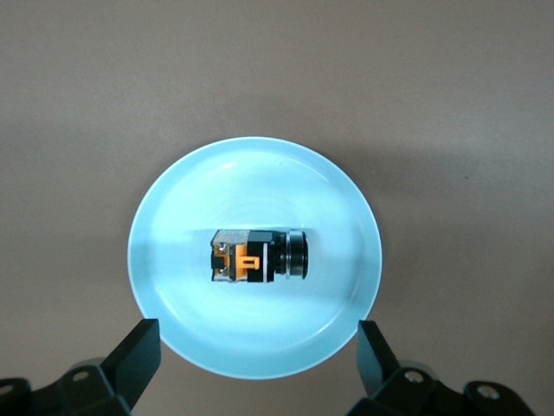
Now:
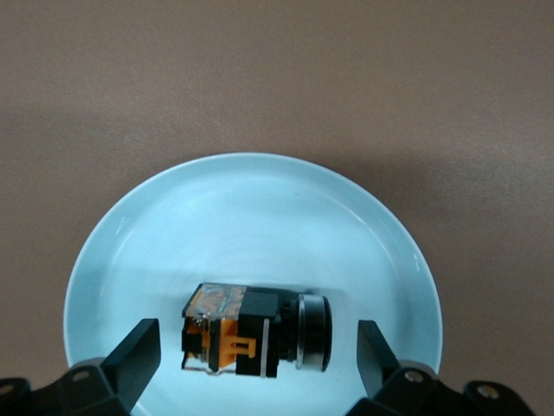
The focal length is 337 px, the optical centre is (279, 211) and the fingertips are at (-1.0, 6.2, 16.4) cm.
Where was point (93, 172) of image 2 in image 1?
[138, 156]
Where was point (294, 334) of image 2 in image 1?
[284, 256]
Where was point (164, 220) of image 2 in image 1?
[191, 187]
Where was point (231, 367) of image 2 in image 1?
[244, 277]
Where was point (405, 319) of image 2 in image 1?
[359, 246]
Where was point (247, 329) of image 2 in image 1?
[253, 250]
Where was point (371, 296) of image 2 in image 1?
[337, 234]
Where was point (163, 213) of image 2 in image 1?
[190, 182]
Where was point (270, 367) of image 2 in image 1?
[269, 274]
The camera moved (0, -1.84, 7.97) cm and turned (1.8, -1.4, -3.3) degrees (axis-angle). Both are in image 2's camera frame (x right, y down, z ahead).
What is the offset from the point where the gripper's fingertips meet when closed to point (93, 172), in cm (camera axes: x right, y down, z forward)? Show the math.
In image 1: (138, 156)
Lens distortion: small
Corrected for the turn = (138, 156) rotated by (-1.8, 1.4, 3.3) degrees = (151, 160)
Parallax in x = 151 - 93 = 58 px
Pixels from centre = 151 - 279 = -128 px
Depth = (focal length * move right - pixels from centre * move ahead) / parallax = (337 * 0 - (-128) * 7.97) / 58 = (0 - (-1020.16)) / 58 = 1020.16 / 58 = 17.6 cm
Right of the camera ≈ -9.9 cm
Down from the camera ≈ -2.1 cm
From the fingertips = (right, down, depth) - fingertips = (-9.9, -2.1, 17.6) - (-1.0, 6.2, 16.4) = (-8.9, -8.3, 1.2) cm
Between the fingers? no
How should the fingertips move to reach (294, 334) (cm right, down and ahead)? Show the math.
In image 1: (284, 256)
Lens distortion: small
Corrected for the turn = (284, 256) rotated by (-1.8, 1.4, 3.3) degrees = (289, 267)
Parallax in y = 267 - 334 = -67 px
Pixels from centre = 267 - 211 = 56 px
Depth = (focal length * move down - pixels from centre * move ahead) / parallax = (337 * (-1.84) - 56 * 7.97) / (-67) = (-620.08 - 446.32) / (-67) = -1066.4 / (-67) = 15.9 cm
Right of the camera = (x - centre x) * depth / focal length = (294 - 279) * 15.9 / 337 = 0.7 cm
Down from the camera = (y - centre y) * depth / focal length = (334 - 211) * 15.9 / 337 = 5.8 cm
From the fingertips = (right, down, depth) - fingertips = (0.7, 5.8, 15.9) - (-1.0, 6.2, 16.4) = (1.7, -0.4, -0.5) cm
Between the fingers? yes
